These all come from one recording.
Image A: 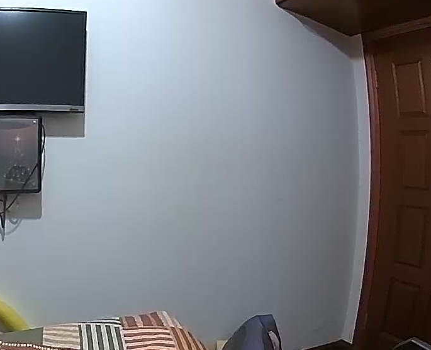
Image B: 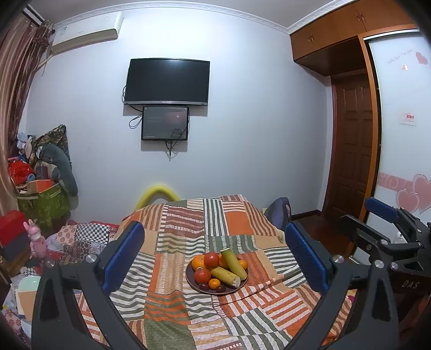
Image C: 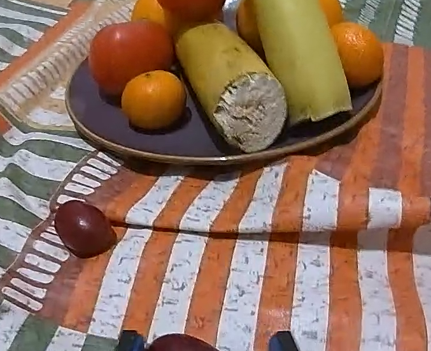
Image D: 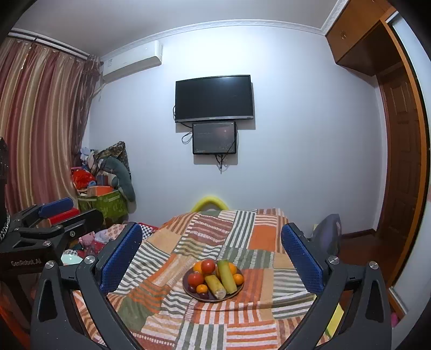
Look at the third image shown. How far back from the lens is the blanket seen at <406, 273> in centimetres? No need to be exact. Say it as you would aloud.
fourteen centimetres
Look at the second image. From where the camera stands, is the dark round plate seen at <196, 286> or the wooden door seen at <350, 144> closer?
the dark round plate
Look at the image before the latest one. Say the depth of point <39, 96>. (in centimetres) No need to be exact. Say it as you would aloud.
twenty-five centimetres
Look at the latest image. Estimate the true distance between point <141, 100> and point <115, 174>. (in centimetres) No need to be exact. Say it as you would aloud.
eighty-six centimetres
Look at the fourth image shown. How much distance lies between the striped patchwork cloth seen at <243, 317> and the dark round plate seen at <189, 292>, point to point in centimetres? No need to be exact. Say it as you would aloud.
eighteen centimetres
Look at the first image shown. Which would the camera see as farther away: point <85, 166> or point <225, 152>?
point <225, 152>
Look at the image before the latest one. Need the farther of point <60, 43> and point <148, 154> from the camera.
point <60, 43>
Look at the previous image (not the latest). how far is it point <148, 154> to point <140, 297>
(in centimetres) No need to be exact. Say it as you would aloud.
seven centimetres
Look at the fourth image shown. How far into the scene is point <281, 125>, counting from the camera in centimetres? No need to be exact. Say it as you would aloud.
one hundred thirty-eight centimetres
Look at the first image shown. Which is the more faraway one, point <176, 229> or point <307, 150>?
point <307, 150>
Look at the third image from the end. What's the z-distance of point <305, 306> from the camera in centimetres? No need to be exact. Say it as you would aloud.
thirty centimetres
